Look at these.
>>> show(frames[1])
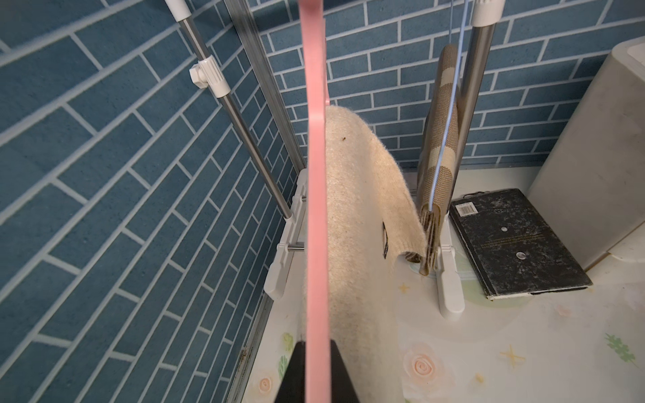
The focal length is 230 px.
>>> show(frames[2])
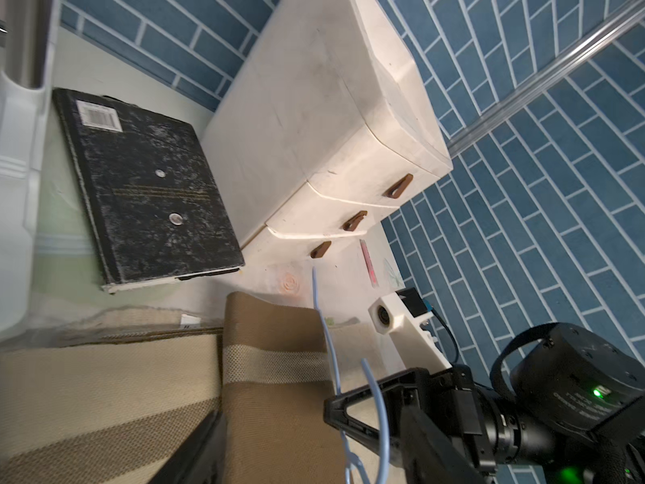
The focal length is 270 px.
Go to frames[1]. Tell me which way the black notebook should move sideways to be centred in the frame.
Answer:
Left
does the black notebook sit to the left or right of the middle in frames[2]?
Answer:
Left
